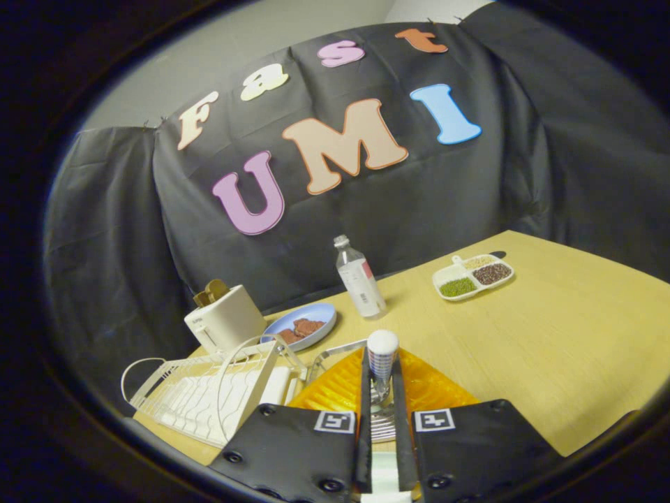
**If I'm looking through this camera, how far away is the spot at pixel (426,173)?**
Approximately 0.666 metres.

**Assess if the spot at pixel (345,330) is at a larger distance from the camera than the spot at pixel (297,112). (yes/no)**
No.

**In terms of distance from the camera, by what margin does the spot at pixel (429,149) exceed the spot at pixel (557,301)?**
Approximately 0.428 metres.

**Of the spot at pixel (567,244) and the spot at pixel (518,402), which sits deeper in the scene?**
The spot at pixel (567,244).

**What's the as-the-crow-flies distance from the spot at pixel (429,149) to the spot at pixel (518,402)?**
Approximately 0.782 metres.

